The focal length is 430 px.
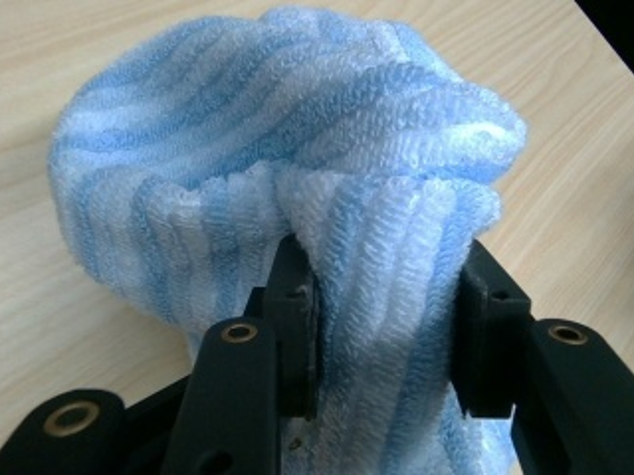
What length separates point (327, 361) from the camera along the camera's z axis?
0.273 feet

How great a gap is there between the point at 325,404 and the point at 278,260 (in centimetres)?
3.0

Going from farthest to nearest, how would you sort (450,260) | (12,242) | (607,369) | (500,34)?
(500,34) > (12,242) > (450,260) > (607,369)

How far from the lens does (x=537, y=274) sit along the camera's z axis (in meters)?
0.243

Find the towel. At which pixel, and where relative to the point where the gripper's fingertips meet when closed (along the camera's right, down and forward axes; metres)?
(385, 297), offset (-0.003, 0.005, -0.033)

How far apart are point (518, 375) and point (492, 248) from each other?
0.591ft

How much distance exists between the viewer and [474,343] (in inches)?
2.89

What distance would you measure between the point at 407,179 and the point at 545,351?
3.7 centimetres

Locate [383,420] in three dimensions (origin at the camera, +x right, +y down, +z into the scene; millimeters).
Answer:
(13, 35, 82)

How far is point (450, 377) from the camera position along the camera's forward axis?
83mm

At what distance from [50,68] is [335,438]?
0.652 ft

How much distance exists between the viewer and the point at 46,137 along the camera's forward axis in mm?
183

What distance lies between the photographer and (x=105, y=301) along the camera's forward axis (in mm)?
169

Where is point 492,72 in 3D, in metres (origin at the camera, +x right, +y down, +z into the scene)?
(0.121, -0.114, 0.289)

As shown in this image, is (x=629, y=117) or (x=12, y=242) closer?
(x=12, y=242)

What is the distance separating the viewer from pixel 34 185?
0.575ft

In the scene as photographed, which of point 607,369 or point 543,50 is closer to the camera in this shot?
point 607,369

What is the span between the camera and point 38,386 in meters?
0.154
